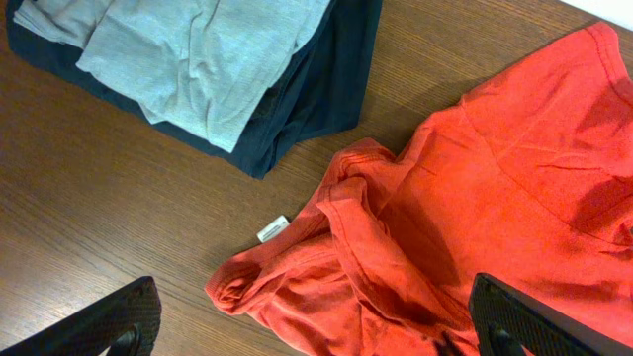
The side of the gripper that the small white tag is on is the left.
To center the dark blue garment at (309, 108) on the tool axis, the gripper moves 0.8 cm to the left and 0.3 cm up.
The light blue-grey fabric at (190, 54) is positioned to the gripper's left.
According to the wrist camera, the light blue-grey fabric at (190, 54) sits relative to the claw's center line at 5.0 cm up.
